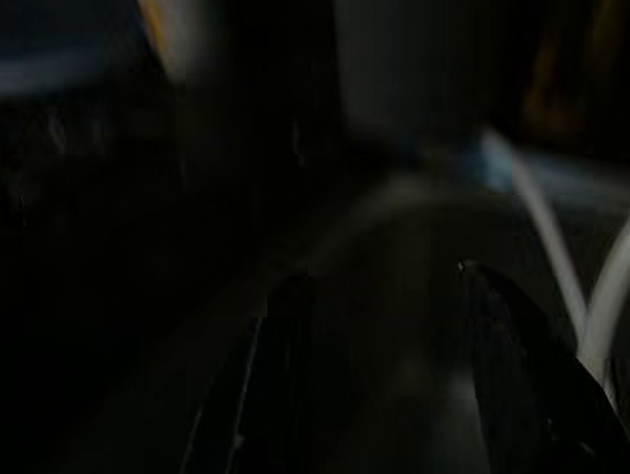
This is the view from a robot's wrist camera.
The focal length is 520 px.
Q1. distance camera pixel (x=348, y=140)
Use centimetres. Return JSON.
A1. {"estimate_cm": 36.4}

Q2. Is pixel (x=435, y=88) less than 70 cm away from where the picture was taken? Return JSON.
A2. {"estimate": true}

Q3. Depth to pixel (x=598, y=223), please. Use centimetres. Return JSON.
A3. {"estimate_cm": 30.5}

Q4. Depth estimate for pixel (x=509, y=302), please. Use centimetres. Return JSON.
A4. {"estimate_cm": 8.8}

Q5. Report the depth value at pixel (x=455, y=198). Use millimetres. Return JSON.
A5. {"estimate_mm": 333}

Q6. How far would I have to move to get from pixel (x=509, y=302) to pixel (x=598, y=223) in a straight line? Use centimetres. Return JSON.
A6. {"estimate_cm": 26.1}

